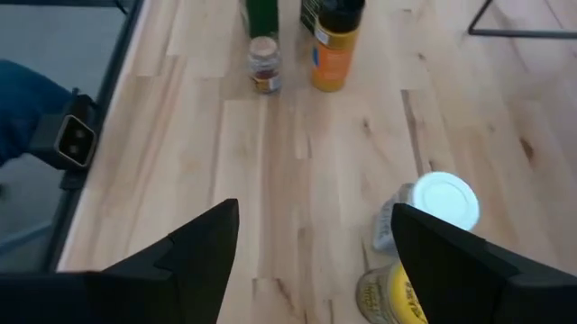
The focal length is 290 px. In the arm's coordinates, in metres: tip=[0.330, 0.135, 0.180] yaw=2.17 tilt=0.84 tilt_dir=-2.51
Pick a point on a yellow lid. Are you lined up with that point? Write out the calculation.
Yellow lid: pixel (407, 310)
Where the gripper would land, going straight down: (306, 275)
Gap right in the picture: about 0.056 m
Gap up in the picture: about -0.033 m
Picture right, in the arm's axes = (cos(yaw), sin(yaw)) = (cos(2.17), sin(2.17)) = (-0.564, 0.826)
Picture up, in the arm's axes = (-sin(yaw), cos(yaw)) = (-0.826, -0.564)
Move = gap right * picture right + gap up * picture up = 0.056 * (-0.564, 0.826) + (-0.033) * (-0.826, -0.564) = (-0.004, 0.065) m
Goal = tip + move = (0.330, 0.135) + (-0.004, 0.065) = (0.326, 0.200) m
Distance to move = sqrt((-0.004)^2 + 0.065^2) = 0.065 m
Lined up (within 0.02 m)? 0.065 >= 0.02, so no
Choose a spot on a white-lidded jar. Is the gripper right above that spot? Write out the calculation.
White-lidded jar: pixel (439, 194)
Where the gripper would land, going straight down: (306, 275)
Gap right in the picture: about 0.090 m
Gap up in the picture: about 0.039 m
Picture right, in the arm's axes = (cos(yaw), sin(yaw)) = (cos(2.17), sin(2.17)) = (-0.564, 0.826)
Picture up, in the arm's axes = (-sin(yaw), cos(yaw)) = (-0.826, -0.564)
Move = gap right * picture right + gap up * picture up = 0.090 * (-0.564, 0.826) + 0.039 * (-0.826, -0.564) = (-0.083, 0.052) m
Goal = tip + move = (0.330, 0.135) + (-0.083, 0.052) = (0.247, 0.187) m
Distance to move = sqrt((-0.083)^2 + 0.052^2) = 0.098 m
Lined up (within 0.02 m)? 0.098 >= 0.02, so no
